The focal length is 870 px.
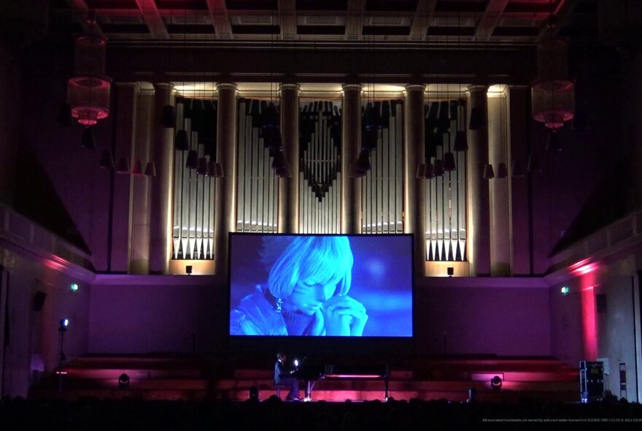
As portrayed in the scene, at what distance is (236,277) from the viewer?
17.6 m

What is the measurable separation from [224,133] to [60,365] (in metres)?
6.10

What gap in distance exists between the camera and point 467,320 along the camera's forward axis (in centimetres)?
1830

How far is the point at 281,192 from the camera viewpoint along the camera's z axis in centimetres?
1859

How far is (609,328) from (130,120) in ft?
34.5

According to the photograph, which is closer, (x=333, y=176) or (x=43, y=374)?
(x=43, y=374)

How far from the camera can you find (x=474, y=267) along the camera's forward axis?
1848cm

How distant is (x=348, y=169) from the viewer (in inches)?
731

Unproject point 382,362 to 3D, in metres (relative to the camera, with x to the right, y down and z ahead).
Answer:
(1.21, 2.89, 17.09)

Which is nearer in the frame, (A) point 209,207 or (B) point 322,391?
(B) point 322,391

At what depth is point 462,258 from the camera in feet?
61.4

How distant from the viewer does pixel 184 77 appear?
18703 mm

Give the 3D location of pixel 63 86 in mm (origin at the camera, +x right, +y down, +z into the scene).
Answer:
(-5604, -2798, 18875)

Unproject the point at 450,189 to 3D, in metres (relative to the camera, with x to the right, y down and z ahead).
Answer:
(2.82, -0.56, 18.92)

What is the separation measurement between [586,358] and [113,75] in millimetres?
11242

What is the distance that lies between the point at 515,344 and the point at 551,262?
74.0 inches

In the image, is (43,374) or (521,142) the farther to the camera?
(521,142)

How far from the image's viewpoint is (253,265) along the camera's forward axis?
17.7 meters

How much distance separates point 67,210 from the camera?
60.2 ft

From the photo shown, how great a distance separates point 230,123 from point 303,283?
3.93 meters

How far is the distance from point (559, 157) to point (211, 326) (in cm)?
829
